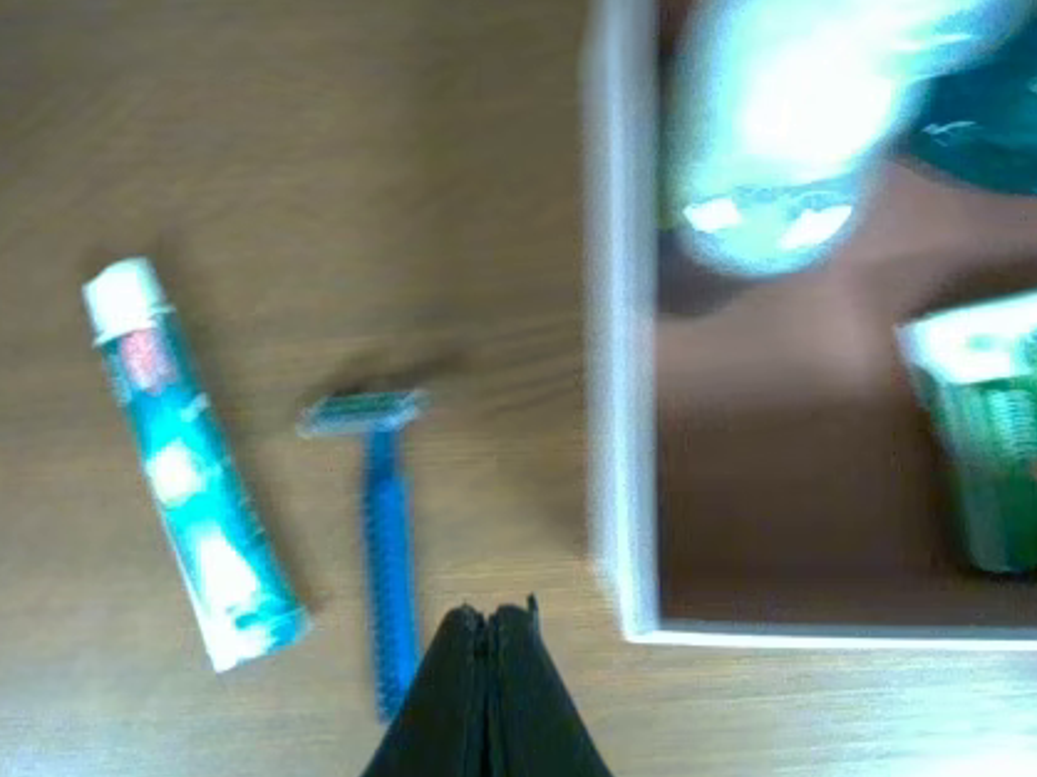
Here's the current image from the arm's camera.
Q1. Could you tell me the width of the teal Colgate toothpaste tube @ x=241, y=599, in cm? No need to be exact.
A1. About 3 centimetres.

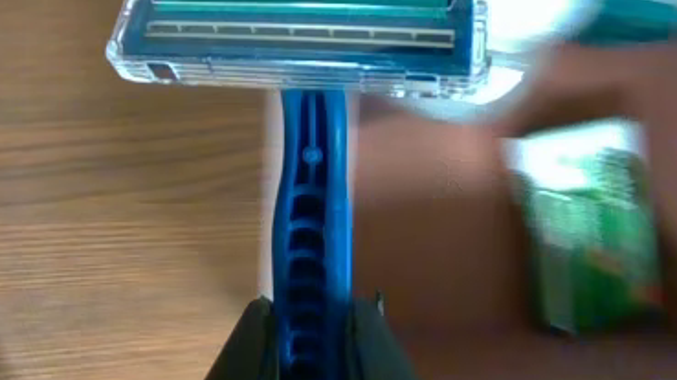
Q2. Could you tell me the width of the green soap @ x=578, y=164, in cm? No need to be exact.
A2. About 6 centimetres.

